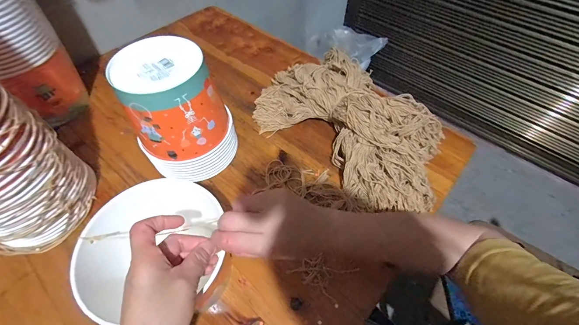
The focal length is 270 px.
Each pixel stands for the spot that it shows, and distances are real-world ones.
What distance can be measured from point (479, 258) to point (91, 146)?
0.676 meters

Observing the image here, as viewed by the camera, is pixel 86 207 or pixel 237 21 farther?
pixel 237 21

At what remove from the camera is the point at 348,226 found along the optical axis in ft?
1.086

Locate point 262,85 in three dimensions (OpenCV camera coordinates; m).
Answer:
(-0.066, -0.187, 0.647)

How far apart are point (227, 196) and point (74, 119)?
1.313 ft

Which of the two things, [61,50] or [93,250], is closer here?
[93,250]

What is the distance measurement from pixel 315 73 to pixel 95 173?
1.556ft

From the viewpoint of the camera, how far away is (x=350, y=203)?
1.501 ft

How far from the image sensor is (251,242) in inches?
10.05

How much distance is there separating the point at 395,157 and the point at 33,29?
659 mm

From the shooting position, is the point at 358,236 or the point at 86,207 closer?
the point at 358,236

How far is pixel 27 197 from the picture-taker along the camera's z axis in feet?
1.204

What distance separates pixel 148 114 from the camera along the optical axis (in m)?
0.369

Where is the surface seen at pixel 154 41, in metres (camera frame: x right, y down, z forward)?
(-0.213, -0.191, 0.420)

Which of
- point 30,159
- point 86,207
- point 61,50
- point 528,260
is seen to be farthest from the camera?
point 61,50

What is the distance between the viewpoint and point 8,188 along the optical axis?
1.132ft

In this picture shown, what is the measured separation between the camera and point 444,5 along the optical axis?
1185 mm

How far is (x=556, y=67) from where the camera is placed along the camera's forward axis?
1.095 feet

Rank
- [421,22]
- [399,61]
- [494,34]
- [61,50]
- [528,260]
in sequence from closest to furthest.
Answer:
[528,260] < [61,50] < [494,34] < [421,22] < [399,61]

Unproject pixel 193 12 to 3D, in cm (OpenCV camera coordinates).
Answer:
(-29.7, -46.6, 82.4)

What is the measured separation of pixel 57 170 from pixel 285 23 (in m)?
1.015

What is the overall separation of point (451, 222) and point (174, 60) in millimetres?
452

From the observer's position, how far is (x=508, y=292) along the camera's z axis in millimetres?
259
